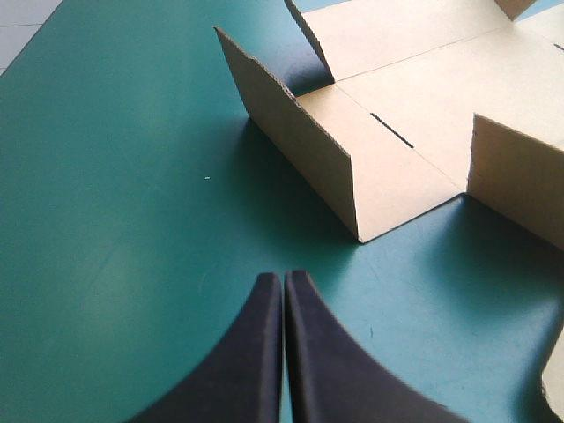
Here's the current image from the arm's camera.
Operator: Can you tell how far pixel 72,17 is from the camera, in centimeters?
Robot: 55.7 centimeters
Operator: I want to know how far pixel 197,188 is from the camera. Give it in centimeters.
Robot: 35.5 centimeters
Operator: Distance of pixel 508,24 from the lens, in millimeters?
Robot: 542 millimeters
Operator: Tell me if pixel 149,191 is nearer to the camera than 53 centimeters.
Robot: yep
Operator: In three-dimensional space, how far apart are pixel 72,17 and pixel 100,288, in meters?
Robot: 0.413 meters
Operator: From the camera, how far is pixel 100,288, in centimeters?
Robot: 29.3 centimeters
